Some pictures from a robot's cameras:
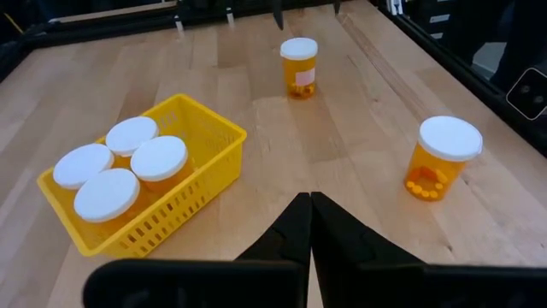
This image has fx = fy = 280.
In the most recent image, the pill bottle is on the right.
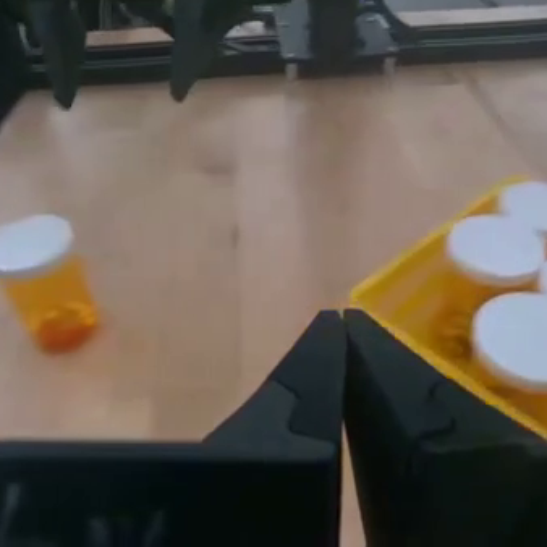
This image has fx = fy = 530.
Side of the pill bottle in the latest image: left.
